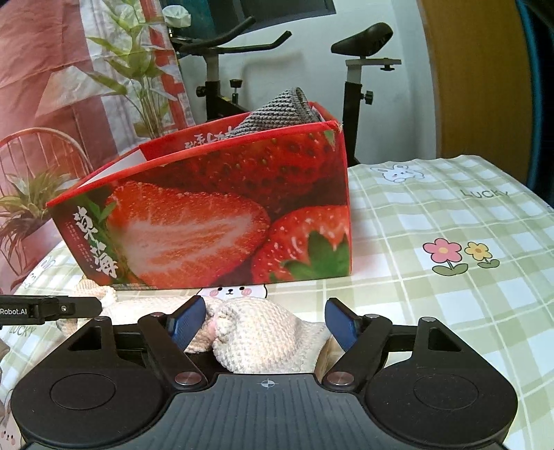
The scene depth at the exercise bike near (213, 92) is 37.5 in.
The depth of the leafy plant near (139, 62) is 25.6 in.
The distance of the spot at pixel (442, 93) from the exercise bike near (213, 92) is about 34.6 in.
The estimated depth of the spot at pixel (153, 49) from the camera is 26.8 in.
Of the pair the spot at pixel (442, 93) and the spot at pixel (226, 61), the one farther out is the spot at pixel (226, 61).
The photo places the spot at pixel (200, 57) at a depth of 40.0 in.
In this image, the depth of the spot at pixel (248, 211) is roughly 7.3 in.
